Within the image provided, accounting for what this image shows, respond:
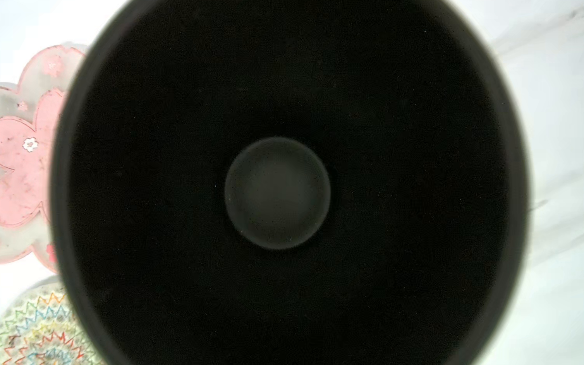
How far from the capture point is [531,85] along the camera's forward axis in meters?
0.213

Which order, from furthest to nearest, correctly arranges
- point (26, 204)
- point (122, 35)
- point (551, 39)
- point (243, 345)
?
point (551, 39), point (26, 204), point (243, 345), point (122, 35)

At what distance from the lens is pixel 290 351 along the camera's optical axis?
0.080 meters

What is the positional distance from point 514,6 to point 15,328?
42.1 centimetres

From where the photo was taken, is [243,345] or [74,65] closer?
[243,345]

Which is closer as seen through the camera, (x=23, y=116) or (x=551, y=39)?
(x=23, y=116)

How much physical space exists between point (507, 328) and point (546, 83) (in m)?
0.168

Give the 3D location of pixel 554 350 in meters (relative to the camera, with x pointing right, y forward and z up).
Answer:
(0.176, 0.198, -0.107)

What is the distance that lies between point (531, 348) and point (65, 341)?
12.43 inches

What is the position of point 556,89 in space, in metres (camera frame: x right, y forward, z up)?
(0.192, 0.215, 0.064)

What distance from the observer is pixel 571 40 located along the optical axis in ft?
0.721

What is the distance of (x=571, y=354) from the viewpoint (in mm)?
199

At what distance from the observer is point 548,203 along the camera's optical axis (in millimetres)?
207

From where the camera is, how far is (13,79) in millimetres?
169

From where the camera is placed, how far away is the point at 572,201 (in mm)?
209

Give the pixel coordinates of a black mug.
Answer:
[275,192]

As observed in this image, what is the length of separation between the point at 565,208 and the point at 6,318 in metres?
0.397

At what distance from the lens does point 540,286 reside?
201 mm
